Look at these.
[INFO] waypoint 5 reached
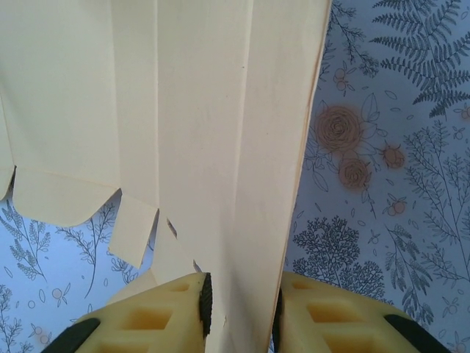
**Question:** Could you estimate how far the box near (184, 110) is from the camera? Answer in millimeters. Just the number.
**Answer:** 135

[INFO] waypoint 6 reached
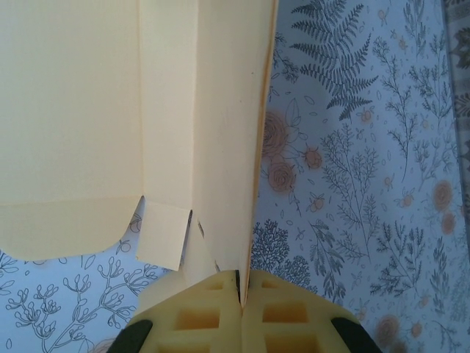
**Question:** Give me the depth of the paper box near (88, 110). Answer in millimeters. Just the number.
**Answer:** 193

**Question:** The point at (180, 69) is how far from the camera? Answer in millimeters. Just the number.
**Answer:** 198

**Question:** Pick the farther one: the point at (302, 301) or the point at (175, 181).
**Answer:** point at (175, 181)

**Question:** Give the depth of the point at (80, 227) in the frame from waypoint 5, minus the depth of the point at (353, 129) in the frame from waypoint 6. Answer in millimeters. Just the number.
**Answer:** -55

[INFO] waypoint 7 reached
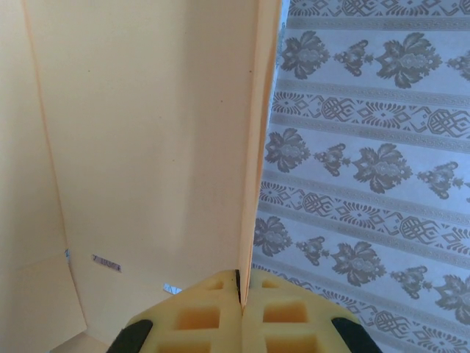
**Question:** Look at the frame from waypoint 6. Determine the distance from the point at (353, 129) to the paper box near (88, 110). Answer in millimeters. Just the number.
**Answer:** 244

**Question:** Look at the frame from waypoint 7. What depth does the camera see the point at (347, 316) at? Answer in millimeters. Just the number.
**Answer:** 64

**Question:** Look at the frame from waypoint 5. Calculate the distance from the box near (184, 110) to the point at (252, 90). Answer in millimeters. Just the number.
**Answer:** 64

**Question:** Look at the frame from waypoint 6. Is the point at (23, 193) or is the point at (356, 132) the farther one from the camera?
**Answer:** point at (356, 132)

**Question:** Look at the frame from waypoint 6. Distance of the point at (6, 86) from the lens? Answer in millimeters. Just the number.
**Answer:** 174

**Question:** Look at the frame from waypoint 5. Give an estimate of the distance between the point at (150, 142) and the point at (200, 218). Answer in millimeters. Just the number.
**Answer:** 82

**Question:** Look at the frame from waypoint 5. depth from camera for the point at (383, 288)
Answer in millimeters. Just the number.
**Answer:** 256

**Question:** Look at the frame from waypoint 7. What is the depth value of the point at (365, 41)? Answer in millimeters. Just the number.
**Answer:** 384

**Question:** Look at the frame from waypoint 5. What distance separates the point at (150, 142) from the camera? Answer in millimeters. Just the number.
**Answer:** 187

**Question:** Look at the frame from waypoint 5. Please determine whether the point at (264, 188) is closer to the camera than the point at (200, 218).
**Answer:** Yep

